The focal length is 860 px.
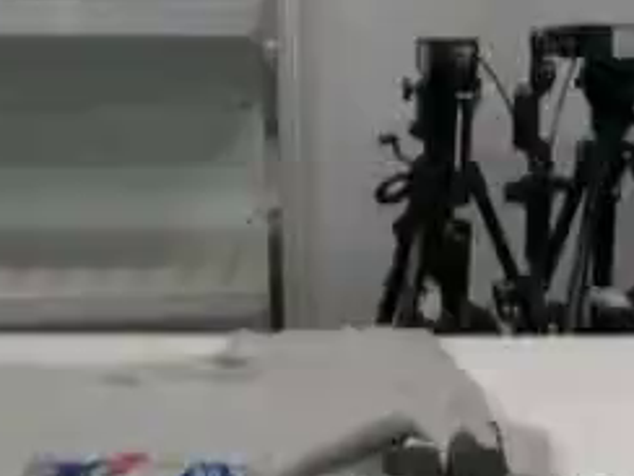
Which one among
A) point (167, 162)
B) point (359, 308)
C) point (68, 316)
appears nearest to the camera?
point (68, 316)

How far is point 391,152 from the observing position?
168.2 cm

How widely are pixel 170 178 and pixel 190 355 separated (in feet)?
2.643

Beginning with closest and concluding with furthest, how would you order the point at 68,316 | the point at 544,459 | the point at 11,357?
the point at 544,459
the point at 11,357
the point at 68,316

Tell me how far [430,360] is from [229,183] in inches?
33.89

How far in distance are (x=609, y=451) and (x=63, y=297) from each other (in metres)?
0.811

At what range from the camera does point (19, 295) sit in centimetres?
118.2

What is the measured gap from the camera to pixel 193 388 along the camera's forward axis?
0.684 metres

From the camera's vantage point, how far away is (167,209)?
60.25 inches

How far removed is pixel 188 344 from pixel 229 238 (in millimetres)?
676

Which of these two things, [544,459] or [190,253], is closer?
[544,459]

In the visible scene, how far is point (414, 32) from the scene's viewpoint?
1.667m

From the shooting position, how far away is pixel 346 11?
1647mm

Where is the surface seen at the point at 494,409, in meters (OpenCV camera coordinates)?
(0.133, 0.128, 0.629)

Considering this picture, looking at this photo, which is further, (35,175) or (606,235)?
(35,175)

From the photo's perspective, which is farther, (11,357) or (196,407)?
(11,357)

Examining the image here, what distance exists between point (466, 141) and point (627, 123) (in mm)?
311

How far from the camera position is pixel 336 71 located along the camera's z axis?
165.0cm

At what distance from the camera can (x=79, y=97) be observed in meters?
1.499

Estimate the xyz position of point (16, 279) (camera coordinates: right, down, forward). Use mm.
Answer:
(-415, 60, 1260)

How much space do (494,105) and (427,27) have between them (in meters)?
0.199

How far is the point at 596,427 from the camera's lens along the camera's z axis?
58.8 cm

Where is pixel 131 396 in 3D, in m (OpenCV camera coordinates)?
(-0.140, 0.122, 0.676)
